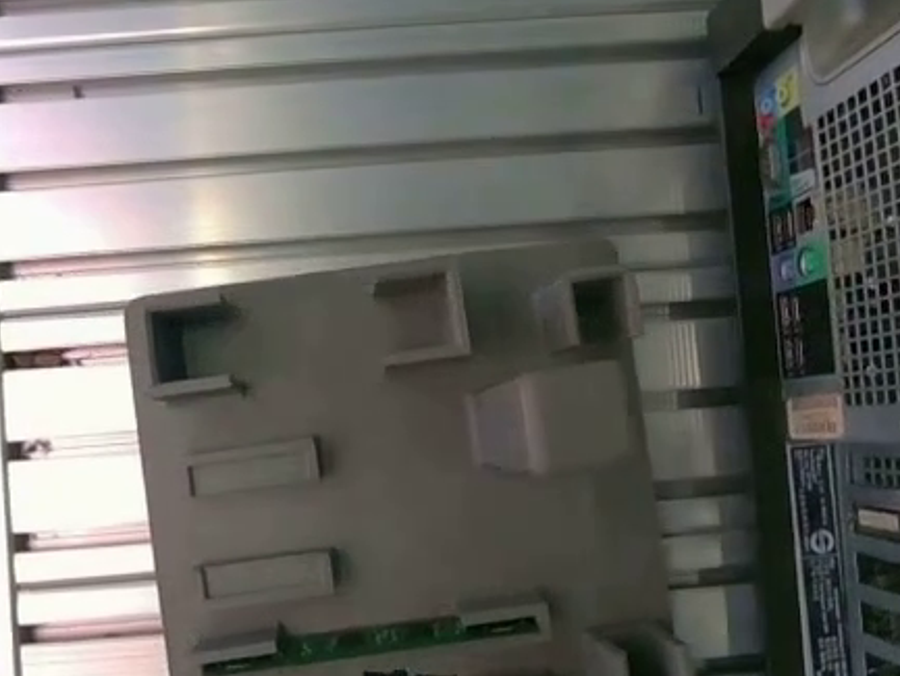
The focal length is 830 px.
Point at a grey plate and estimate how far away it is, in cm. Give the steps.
Location: (404, 510)
Edge pixels: (152, 549), (650, 478)
Apparent size = √((650 − 152)² + (549 − 478)²) = 503 px
Real size ≈ 21.6 cm
Distance = focal length × real size ÷ apparent size = 830 × 21.6 ÷ 503 = 35.6 cm
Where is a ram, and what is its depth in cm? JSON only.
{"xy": [366, 643], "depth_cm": 34.4}
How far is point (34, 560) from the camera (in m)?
0.356
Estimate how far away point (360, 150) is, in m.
0.366
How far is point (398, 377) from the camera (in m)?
0.354
